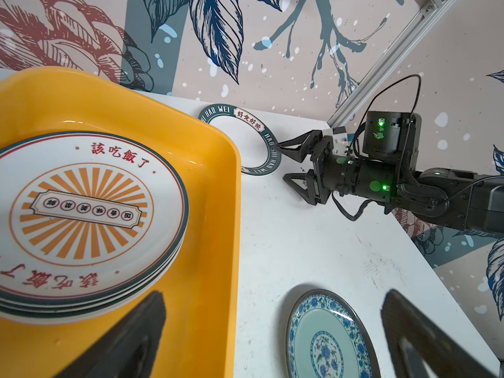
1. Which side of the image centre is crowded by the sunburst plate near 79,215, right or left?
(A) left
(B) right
A
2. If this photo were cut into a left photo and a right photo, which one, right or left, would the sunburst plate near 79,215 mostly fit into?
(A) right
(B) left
B
